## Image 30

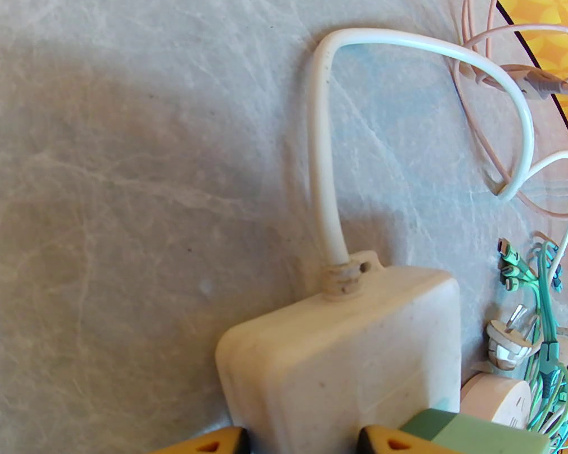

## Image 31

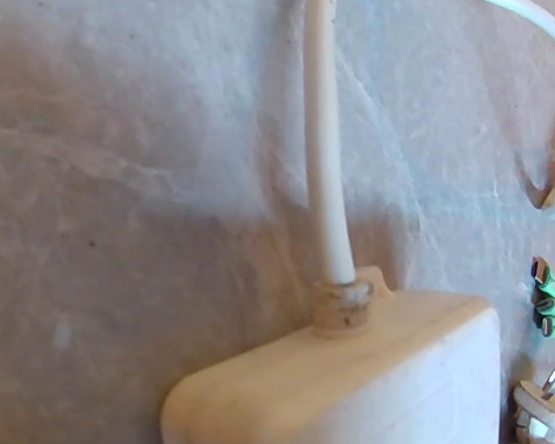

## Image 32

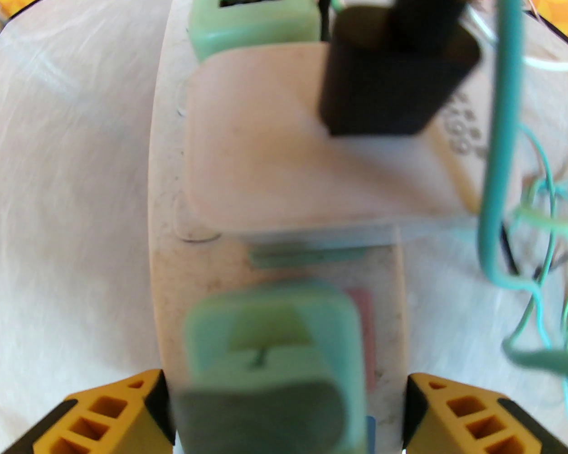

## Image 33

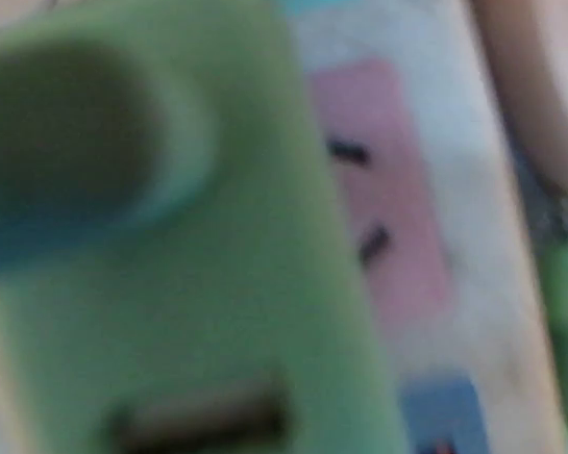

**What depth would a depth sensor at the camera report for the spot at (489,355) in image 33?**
~8.9 centimetres

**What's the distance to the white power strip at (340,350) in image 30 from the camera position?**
~8.5 centimetres

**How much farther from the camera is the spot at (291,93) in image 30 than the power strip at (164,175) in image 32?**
2.7 centimetres

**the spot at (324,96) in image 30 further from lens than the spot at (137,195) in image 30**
yes

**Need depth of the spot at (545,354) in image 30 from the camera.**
~20.4 centimetres

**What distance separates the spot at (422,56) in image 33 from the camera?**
~8.8 centimetres

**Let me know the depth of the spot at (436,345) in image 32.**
~10.8 centimetres

